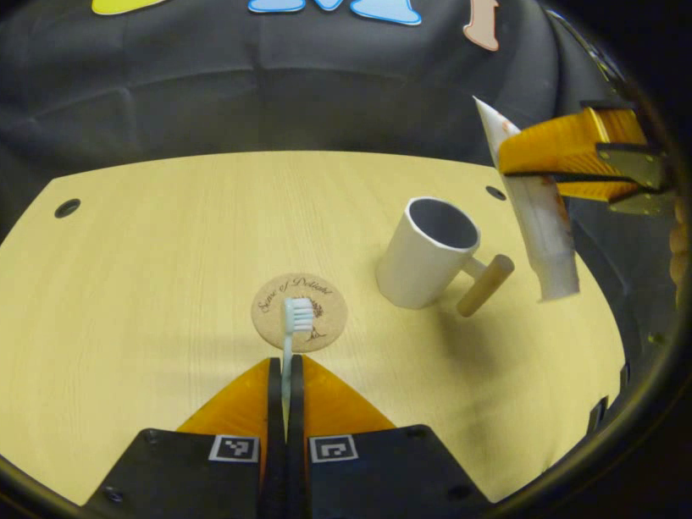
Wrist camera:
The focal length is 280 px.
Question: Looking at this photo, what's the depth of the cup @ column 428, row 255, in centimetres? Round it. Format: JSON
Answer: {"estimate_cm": 20}

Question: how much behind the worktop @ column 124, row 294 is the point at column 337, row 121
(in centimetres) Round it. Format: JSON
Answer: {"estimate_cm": 36}

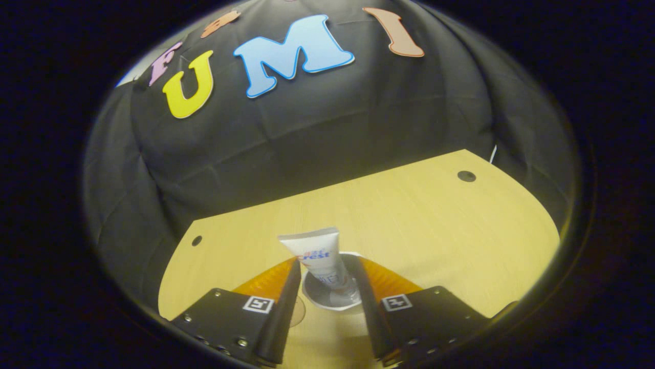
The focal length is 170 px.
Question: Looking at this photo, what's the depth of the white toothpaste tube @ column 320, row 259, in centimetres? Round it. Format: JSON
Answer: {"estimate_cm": 11}

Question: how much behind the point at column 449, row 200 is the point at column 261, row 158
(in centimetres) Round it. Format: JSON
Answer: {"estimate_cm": 21}

